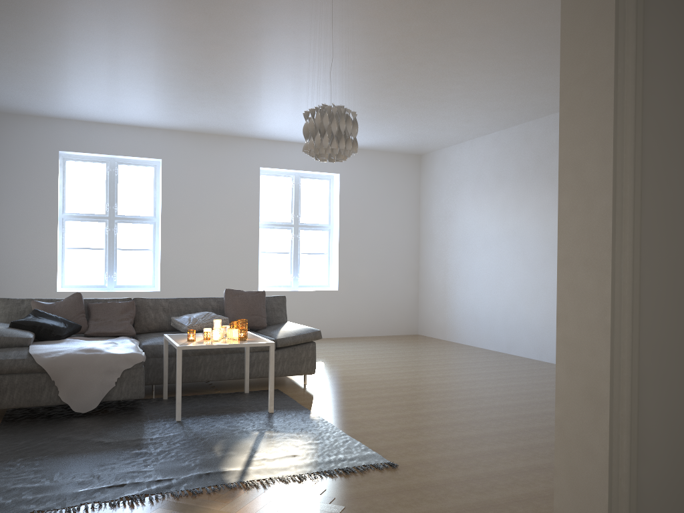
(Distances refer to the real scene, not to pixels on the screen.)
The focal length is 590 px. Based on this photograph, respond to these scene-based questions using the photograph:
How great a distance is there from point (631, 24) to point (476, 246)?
6.86 meters

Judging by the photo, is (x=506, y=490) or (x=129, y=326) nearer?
(x=506, y=490)

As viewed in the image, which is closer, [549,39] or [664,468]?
[664,468]

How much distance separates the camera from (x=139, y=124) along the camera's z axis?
292 inches

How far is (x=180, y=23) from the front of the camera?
14.0ft

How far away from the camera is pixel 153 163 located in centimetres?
782

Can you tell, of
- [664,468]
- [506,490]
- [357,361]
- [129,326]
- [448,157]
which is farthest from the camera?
[448,157]

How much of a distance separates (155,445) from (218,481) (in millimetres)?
725

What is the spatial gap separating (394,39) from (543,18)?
1.08 m

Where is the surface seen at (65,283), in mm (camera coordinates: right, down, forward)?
(-3476, 223, 7453)

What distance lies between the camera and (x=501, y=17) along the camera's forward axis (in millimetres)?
4098

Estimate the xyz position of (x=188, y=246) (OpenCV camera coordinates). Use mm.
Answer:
(-2021, -251, 7809)

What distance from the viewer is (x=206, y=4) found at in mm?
3953

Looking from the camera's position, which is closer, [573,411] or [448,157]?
[573,411]

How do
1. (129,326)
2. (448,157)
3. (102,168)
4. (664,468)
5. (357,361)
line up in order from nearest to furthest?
(664,468), (129,326), (357,361), (102,168), (448,157)

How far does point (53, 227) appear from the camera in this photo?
7167mm

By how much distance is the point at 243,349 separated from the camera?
4939 millimetres

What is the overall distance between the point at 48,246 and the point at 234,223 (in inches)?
90.1

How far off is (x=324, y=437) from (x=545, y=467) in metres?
1.28

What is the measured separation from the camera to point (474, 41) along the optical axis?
14.9 ft

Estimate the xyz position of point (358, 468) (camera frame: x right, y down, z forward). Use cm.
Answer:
(8, 105, 305)

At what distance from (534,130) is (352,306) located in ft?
11.7

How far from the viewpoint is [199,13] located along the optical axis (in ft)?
13.5
